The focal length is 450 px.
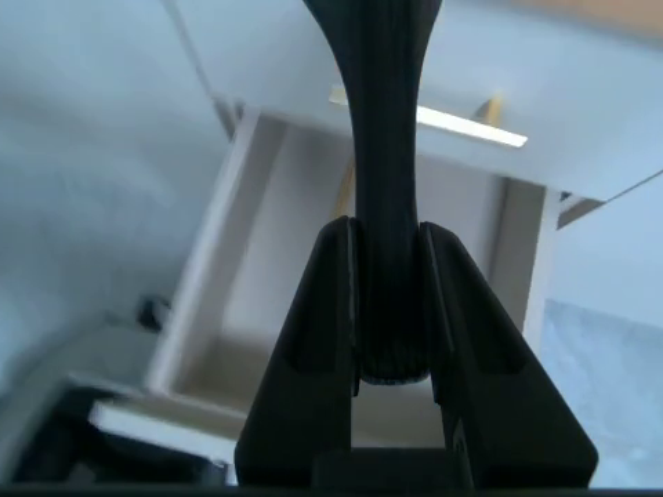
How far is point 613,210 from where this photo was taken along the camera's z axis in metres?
0.547

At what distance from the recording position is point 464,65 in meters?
0.344

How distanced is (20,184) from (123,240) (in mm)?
291

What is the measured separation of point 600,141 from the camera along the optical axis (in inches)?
16.14

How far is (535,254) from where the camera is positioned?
1.662 ft

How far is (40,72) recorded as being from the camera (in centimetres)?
51.6

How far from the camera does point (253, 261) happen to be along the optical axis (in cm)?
61.2

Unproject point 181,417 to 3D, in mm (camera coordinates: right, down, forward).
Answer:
(-145, 165, 447)

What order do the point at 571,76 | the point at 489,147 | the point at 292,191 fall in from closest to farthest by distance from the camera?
the point at 571,76 < the point at 489,147 < the point at 292,191

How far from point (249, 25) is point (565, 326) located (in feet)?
3.020

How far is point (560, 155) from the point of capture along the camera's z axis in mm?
450

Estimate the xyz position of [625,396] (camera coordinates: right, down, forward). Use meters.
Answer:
(0.646, 0.327, 0.957)

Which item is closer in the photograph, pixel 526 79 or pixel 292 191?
pixel 526 79

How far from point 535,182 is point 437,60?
0.293 m

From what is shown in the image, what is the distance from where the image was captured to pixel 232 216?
1.617 ft

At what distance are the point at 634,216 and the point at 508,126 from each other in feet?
0.862

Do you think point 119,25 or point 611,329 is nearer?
point 119,25

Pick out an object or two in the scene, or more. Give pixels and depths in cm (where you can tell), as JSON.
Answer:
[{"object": "drawer", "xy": [260, 318], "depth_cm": 60.4}, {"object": "spoon", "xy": [377, 83]}]
